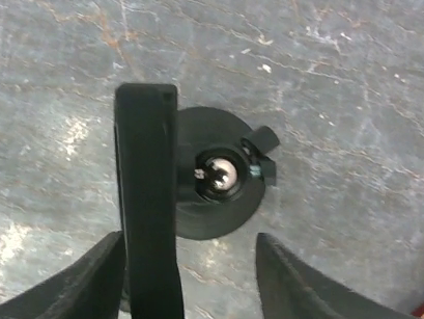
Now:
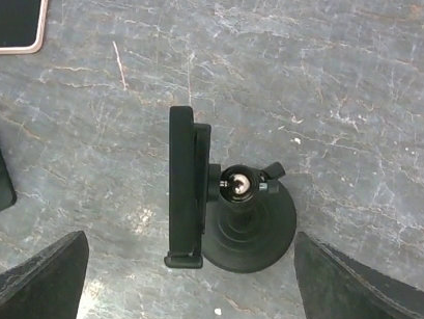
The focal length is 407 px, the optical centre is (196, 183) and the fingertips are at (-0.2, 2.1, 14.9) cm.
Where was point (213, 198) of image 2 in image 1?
[185, 199]
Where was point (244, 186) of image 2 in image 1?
[229, 177]
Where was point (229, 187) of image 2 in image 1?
[207, 179]
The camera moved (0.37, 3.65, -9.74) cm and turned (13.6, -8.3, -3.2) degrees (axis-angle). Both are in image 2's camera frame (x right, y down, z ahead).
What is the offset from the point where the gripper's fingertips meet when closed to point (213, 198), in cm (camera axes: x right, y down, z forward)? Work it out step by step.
In image 1: (185, 199)
Lens distortion: small
Without the rotation = (185, 199) rotated by (-13.6, 8.3, 3.2) degrees = (241, 300)
Shift in y = 300 - 198 = 102 px
Pixels from centre = 300 - 183 = 117 px
Depth = (focal length × move down - pixels from centre × move ahead) / shift = (407 × 3.65 - 117 × (-9.74)) / 102 = (1485.55 - (-1139.58)) / 102 = 2625.13 / 102 = 25.7 cm
Right of the camera = (x - centre x) × depth / focal length = (213 - 196) × 25.7 / 407 = 1.1 cm
Down from the camera = (y - centre y) × depth / focal length = (198 - 183) × 25.7 / 407 = 0.9 cm
From the fingertips = (right, down, depth) - fingertips = (1.1, 0.9, 25.7) - (-0.2, 2.1, 14.9) = (1.3, -1.2, 10.8) cm
Between the fingers? no
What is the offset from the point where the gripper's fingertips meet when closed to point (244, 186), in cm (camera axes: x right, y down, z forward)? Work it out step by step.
In image 1: (229, 177)
Lens distortion: small
Without the rotation = (229, 177) rotated by (-13.6, 8.3, 3.2) degrees = (289, 280)
Shift in y = 280 - 186 = 94 px
Pixels from centre = 280 - 183 = 97 px
Depth = (focal length × move down - pixels from centre × move ahead) / shift = (407 × 3.65 - 97 × (-9.74)) / 94 = (1485.55 - (-944.78)) / 94 = 2430.33 / 94 = 25.9 cm
Right of the camera = (x - centre x) × depth / focal length = (244 - 196) × 25.9 / 407 = 3.1 cm
Down from the camera = (y - centre y) × depth / focal length = (186 - 183) × 25.9 / 407 = 0.2 cm
From the fingertips = (right, down, depth) - fingertips = (3.1, 0.2, 25.9) - (-0.2, 2.1, 14.9) = (3.3, -1.9, 11.0) cm
Between the fingers? no
